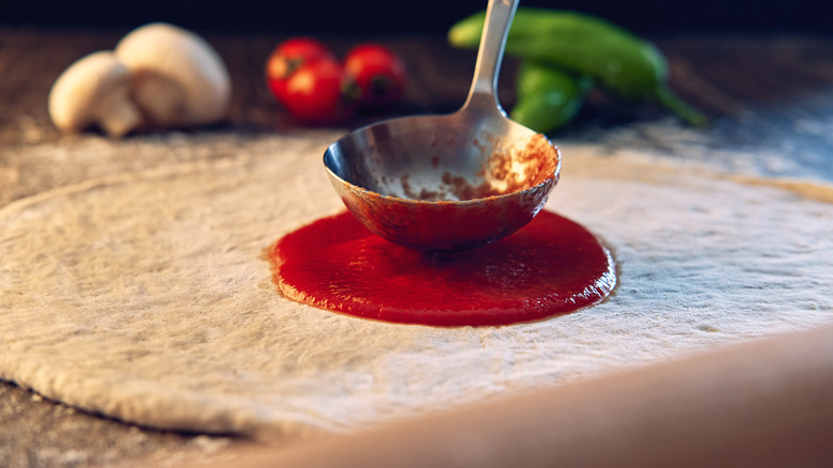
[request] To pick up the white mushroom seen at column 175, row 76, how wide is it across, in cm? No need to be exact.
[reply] 6 cm.
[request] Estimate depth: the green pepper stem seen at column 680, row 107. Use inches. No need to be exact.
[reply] 23 in.
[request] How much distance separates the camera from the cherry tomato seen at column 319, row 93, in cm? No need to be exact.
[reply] 59 cm.
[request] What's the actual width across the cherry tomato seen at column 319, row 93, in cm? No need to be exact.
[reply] 4 cm.
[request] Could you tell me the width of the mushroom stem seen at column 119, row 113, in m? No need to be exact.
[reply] 0.02 m.
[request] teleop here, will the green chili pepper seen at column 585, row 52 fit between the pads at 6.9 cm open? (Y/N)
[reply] Y.
